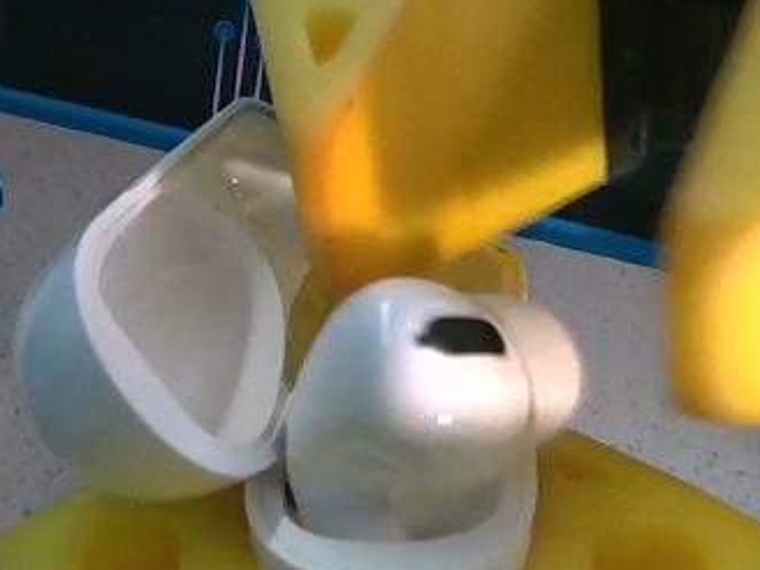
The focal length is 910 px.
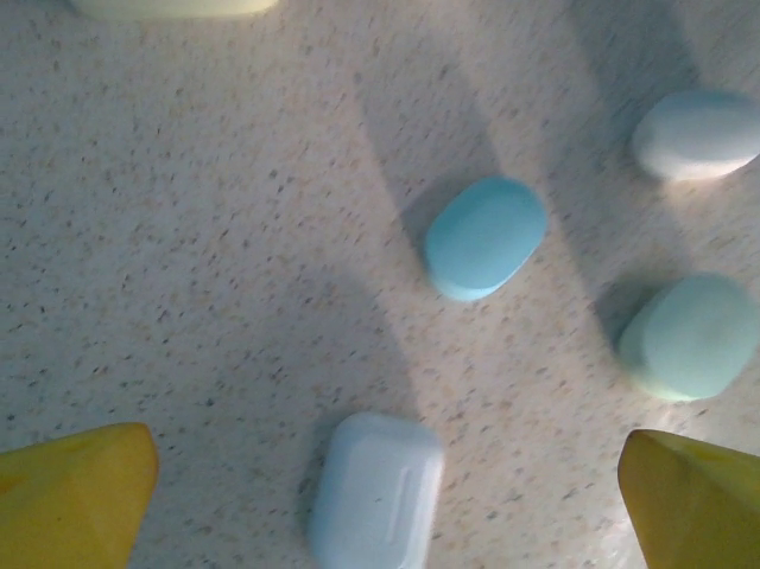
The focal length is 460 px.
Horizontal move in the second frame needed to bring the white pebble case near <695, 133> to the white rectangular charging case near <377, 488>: left.
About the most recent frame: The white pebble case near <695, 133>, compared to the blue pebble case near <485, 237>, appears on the right side in the image.
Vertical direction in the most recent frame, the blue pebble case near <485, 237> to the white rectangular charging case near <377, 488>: down.
